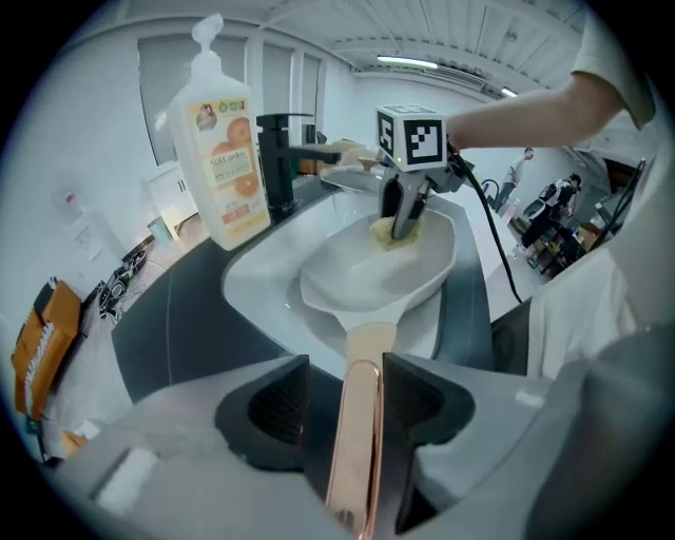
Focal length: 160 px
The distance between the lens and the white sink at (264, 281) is 264 mm.
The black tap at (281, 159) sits 239 mm from the camera.
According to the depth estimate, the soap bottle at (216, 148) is 127 mm from the camera.
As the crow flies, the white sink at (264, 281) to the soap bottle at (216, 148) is 211 mm.
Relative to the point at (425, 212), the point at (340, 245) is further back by 135 mm.
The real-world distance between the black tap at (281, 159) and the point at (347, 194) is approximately 218 mm.
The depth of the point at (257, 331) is 155 mm.
